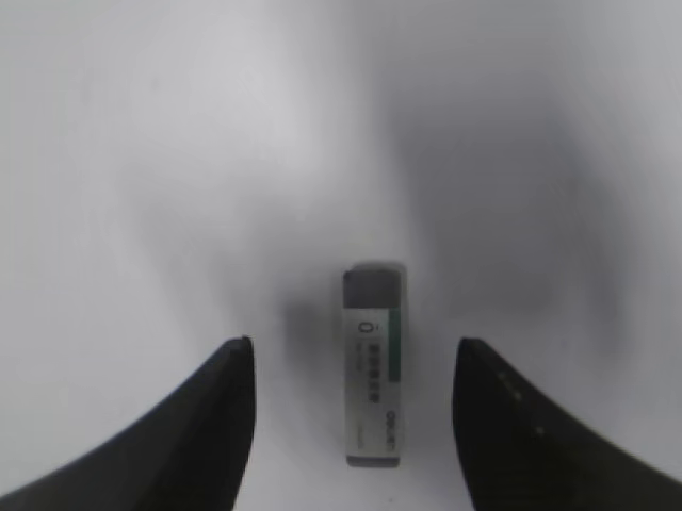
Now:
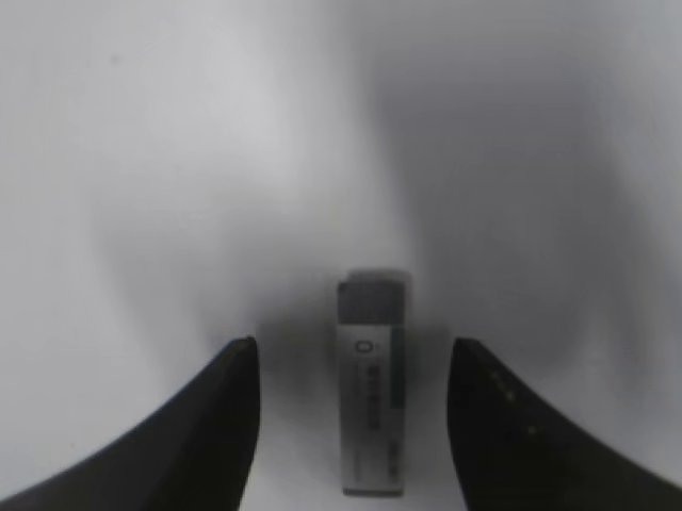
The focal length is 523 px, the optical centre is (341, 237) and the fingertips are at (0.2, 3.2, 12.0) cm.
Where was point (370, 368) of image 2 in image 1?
[371, 346]
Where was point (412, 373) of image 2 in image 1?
[408, 353]
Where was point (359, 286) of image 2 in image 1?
[362, 275]
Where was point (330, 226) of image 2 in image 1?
[338, 222]
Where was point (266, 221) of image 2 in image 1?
[283, 217]
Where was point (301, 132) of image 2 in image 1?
[316, 139]
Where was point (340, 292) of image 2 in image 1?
[345, 279]
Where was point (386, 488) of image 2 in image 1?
[385, 455]
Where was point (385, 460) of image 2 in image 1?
[384, 430]
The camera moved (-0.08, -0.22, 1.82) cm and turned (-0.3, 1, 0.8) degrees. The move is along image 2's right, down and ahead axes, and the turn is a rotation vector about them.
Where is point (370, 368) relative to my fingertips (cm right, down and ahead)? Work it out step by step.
Match in image 1: (371, 346)
Lens distortion: small
Corrected for the turn = (371, 346) rotated by (0.3, -1, -0.8) degrees = (363, 343)
Parallax in y = 343 - 368 = -25 px
Pixels from centre = 343 - 237 = 106 px
Depth = (focal length × move down - pixels from centre × move ahead) / parallax = (523 × (-0.22) - 106 × 1.82) / (-25) = (-115.06 - 192.92) / (-25) = -307.98 / (-25) = 12.3 cm
Right of the camera = (x - centre x) × depth / focal length = (370 - 341) × 12.3 / 523 = 0.7 cm
Down from the camera = (y - centre y) × depth / focal length = (368 - 237) × 12.3 / 523 = 3.1 cm
From the fingertips = (right, down, depth) - fingertips = (0.7, 3.1, 12.3) - (0.2, 3.2, 12.0) = (0.5, -0.1, 0.3) cm
Between the fingers? yes
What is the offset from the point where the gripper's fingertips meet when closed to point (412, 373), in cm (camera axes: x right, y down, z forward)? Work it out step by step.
Match in image 1: (408, 353)
Lens distortion: small
Corrected for the turn = (408, 353) rotated by (0.3, -1, -0.8) degrees = (400, 349)
Parallax in y = 349 - 373 = -24 px
Pixels from centre = 349 - 237 = 112 px
Depth = (focal length × move down - pixels from centre × move ahead) / parallax = (523 × (-0.22) - 112 × 1.82) / (-24) = (-115.06 - 203.84) / (-24) = -318.9 / (-24) = 13.3 cm
Right of the camera = (x - centre x) × depth / focal length = (412 - 341) × 13.3 / 523 = 1.8 cm
Down from the camera = (y - centre y) × depth / focal length = (373 - 237) × 13.3 / 523 = 3.5 cm
From the fingertips = (right, down, depth) - fingertips = (1.8, 3.5, 13.3) - (0.2, 3.2, 12.0) = (1.6, 0.3, 1.3) cm
Between the fingers? maybe
